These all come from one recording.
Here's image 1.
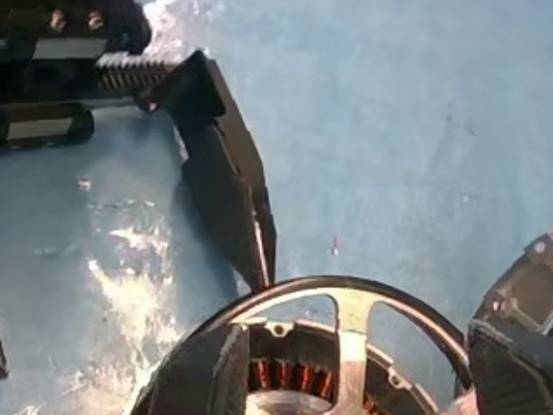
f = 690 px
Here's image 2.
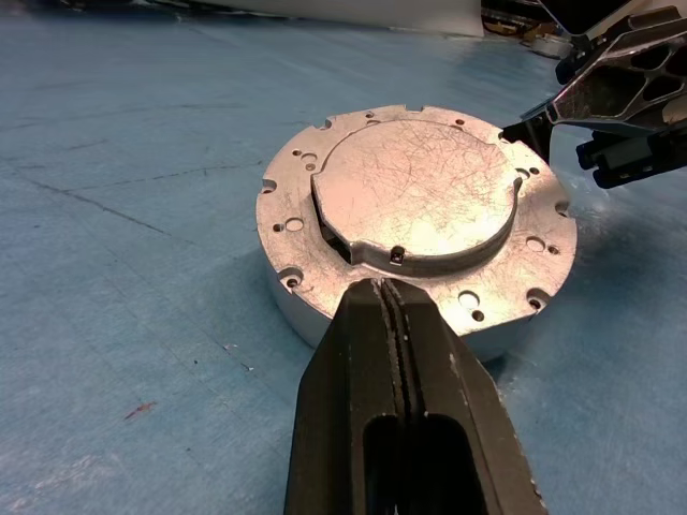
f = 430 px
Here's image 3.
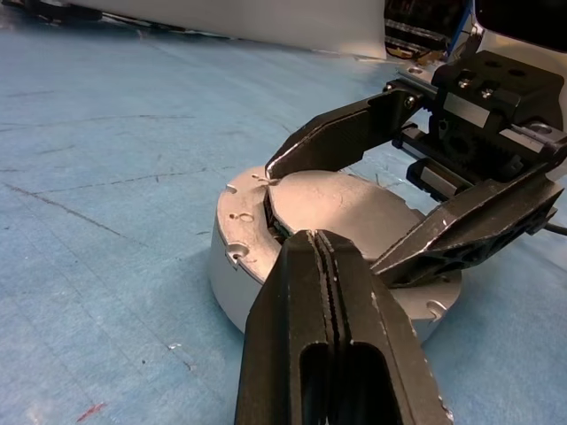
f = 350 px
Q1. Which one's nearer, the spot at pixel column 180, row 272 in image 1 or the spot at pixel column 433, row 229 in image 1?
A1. The spot at pixel column 180, row 272 in image 1 is nearer the lens.

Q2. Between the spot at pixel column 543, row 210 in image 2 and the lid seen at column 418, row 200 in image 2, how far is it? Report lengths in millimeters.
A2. Straight line: 43 mm.

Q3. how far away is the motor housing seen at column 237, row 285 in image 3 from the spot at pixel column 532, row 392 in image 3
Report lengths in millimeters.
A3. 121 mm

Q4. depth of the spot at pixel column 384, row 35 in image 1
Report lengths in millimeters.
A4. Close to 316 mm.

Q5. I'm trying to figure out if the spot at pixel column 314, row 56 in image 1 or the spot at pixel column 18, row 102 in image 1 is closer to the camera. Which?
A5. The spot at pixel column 18, row 102 in image 1 is closest.

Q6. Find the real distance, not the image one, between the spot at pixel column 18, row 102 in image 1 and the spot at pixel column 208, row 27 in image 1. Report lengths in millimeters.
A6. roughly 101 mm

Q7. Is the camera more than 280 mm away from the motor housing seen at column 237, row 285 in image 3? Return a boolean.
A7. false

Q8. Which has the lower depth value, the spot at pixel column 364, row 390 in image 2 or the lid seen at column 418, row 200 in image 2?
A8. The spot at pixel column 364, row 390 in image 2, I think.

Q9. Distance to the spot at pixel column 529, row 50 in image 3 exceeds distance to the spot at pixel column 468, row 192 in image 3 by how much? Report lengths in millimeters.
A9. Looks like 23 mm.

